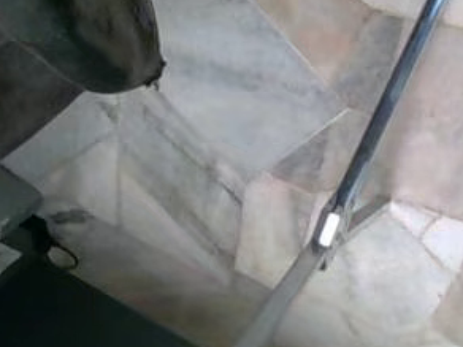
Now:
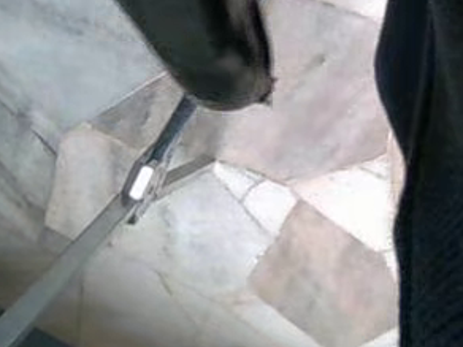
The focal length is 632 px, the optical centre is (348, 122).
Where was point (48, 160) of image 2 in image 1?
[234, 209]
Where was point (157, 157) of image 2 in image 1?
[341, 203]
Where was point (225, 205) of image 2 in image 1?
[404, 243]
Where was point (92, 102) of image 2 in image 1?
[271, 152]
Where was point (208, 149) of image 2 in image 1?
[383, 189]
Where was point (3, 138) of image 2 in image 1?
[195, 191]
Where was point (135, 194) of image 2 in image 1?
[324, 241]
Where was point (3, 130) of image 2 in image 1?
[195, 184]
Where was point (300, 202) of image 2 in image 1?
out of view
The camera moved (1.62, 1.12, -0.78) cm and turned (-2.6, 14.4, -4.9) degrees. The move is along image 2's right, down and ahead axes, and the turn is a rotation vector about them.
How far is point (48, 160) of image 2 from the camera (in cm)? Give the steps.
In image 1: (234, 209)
Lens distortion: small
Without the rotation = (234, 209) rotated by (2.6, -14.4, 4.9) degrees = (53, 168)
Disparity in y = 168 - 160 = 8 px, too small to triangulate
Depth by eye ≈ 101.8 cm
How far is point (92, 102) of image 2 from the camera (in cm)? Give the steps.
In image 1: (271, 152)
Lens distortion: small
Without the rotation = (271, 152) rotated by (2.6, -14.4, 4.9) degrees = (100, 110)
Disparity in x = 100 - 92 = 8 px, too small to triangulate
Depth by eye ≈ 94.1 cm
